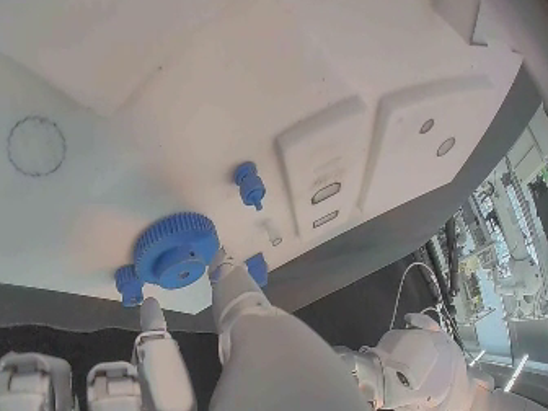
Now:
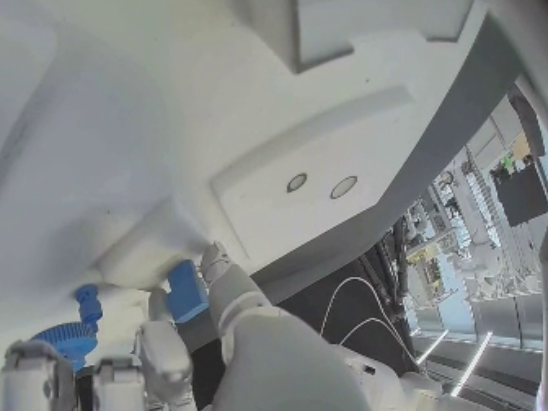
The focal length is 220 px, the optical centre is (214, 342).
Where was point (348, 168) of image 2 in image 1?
[451, 130]
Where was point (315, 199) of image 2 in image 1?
[426, 153]
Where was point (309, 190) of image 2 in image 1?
[427, 139]
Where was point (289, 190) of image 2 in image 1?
[419, 133]
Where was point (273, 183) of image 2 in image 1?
[415, 120]
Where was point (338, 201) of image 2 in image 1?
[435, 163]
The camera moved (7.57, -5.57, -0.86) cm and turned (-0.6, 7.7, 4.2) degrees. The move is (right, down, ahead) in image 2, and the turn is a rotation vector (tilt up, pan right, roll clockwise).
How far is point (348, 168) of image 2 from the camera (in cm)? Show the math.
In image 1: (451, 130)
Lens distortion: too large to triangulate
Depth by eye ≈ 10.4 cm
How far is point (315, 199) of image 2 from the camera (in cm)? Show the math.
In image 1: (426, 153)
Lens distortion: too large to triangulate
Depth by eye ≈ 12.8 cm
